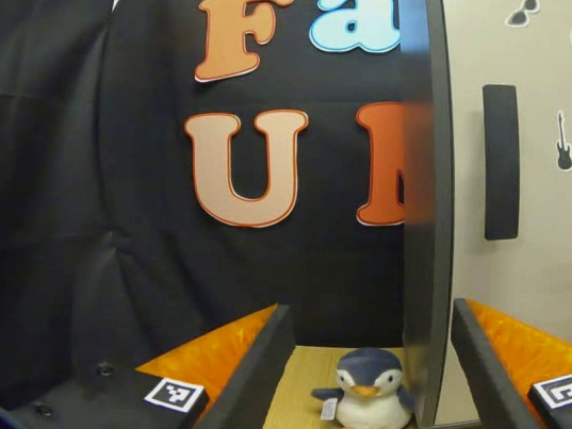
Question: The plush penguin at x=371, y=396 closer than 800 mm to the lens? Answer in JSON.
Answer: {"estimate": true}

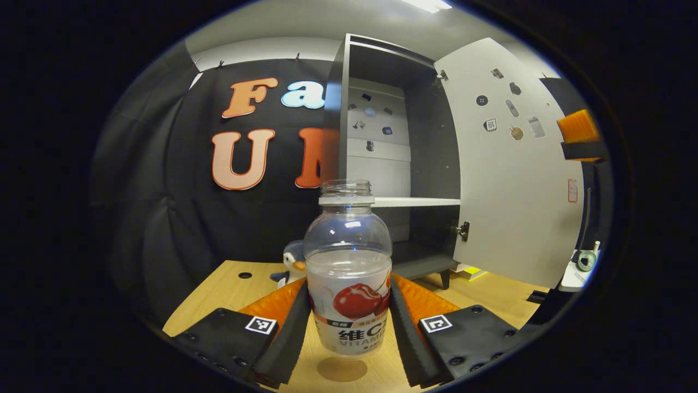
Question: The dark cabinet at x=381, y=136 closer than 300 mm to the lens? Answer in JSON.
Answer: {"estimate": false}

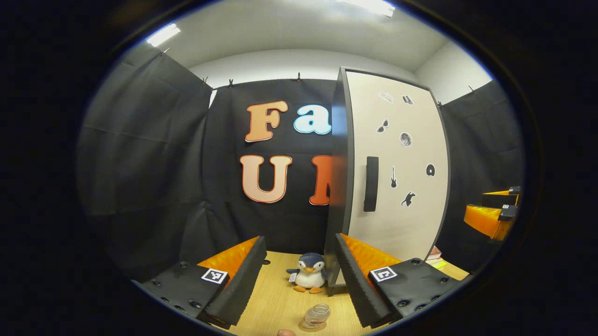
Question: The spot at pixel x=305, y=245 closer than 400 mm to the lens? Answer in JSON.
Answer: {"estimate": false}

